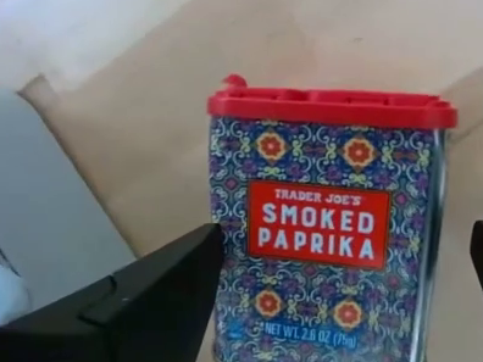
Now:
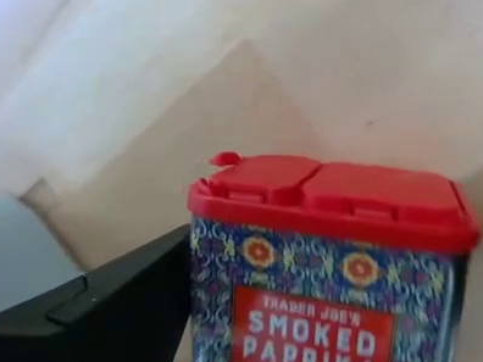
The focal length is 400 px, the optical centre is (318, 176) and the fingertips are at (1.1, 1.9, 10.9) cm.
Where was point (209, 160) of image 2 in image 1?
[222, 78]
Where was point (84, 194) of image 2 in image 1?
[82, 94]
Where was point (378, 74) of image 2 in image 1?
out of view
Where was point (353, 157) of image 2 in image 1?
[341, 78]
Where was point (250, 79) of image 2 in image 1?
out of view
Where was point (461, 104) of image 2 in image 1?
[438, 26]
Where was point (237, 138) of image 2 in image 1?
[235, 49]
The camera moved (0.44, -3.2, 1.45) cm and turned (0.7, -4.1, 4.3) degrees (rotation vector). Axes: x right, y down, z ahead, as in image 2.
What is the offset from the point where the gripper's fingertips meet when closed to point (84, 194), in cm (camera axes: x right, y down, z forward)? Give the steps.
In image 1: (82, 94)
Lens distortion: small
With the camera's turn undone = (82, 94) rotated by (-0.7, 4.1, -4.3) degrees = (115, 118)
Shift in y = 118 − 194 = -76 px
Pixels from centre = 118 − 176 = -58 px
Depth = (focal length × move down − pixels from centre × move ahead) / shift = (400 × (-3.2) − (-58) × 1.45) / (-76) = (-1280 − (-84.1)) / (-76) = -1195.9 / (-76) = 15.7 cm
Right of the camera = (x − centre x) × depth / focal length = (84 − 318) × 15.7 / 400 = -9.2 cm
Down from the camera = (y − centre y) × depth / focal length = (194 − 176) × 15.7 / 400 = 0.7 cm
From the fingertips = (right, down, depth) − fingertips = (-9.2, 0.7, 15.7) − (1.1, 1.9, 10.9) = (-10.3, -1.2, 4.8) cm
Between the fingers? no
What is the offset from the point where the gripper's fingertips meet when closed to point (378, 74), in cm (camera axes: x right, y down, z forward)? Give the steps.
In image 1: out of view, so can't triangulate
Depth ≈ 12.4 cm
Right of the camera = (x − centre x) × depth / focal length = (378 − 318) × 12.4 / 400 = 1.9 cm
Down from the camera = (y − centre y) × depth / focal length = (74 − 176) × 12.4 / 400 = -3.2 cm
From the fingertips = (right, down, depth) − fingertips = (1.9, -3.2, 12.4) − (1.1, 1.9, 10.9) = (0.8, -5.1, 1.5) cm
Between the fingers? no
